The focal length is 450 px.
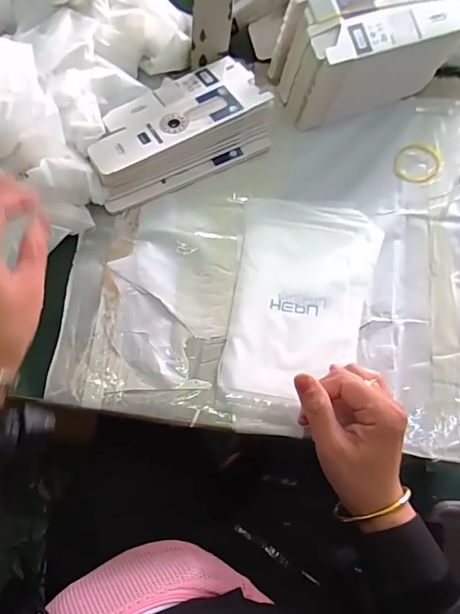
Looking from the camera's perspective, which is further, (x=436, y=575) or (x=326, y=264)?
(x=326, y=264)

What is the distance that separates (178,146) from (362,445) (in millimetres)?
347

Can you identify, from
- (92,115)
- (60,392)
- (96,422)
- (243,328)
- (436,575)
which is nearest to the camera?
(436,575)

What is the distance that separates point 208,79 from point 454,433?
0.445 meters

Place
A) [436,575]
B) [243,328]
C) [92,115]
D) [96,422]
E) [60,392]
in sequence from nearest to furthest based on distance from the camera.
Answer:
[436,575] < [60,392] < [243,328] < [92,115] < [96,422]

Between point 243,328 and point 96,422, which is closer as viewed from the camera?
point 243,328

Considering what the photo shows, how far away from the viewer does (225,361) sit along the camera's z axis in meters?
0.443

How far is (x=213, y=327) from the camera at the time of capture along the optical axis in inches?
18.06

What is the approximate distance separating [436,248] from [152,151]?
0.310 m

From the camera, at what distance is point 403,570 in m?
0.353

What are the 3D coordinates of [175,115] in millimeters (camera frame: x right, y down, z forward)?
(-63, -191, 521)

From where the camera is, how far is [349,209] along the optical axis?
21.06 inches

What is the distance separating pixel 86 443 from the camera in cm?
61.1

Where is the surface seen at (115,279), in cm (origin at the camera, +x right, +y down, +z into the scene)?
(-12.2, -2.3, 46.8)

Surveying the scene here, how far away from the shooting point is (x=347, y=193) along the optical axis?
0.546m

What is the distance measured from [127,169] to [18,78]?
4.89 inches

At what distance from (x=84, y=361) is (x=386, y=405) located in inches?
10.83

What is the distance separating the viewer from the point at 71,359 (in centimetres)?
42.8

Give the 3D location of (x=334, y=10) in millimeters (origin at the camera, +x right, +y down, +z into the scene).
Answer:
(91, -271, 525)

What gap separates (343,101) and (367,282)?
20.1cm

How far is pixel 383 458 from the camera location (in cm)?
35.6

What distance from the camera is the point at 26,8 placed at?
1.740 ft

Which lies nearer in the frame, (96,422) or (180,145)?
(180,145)
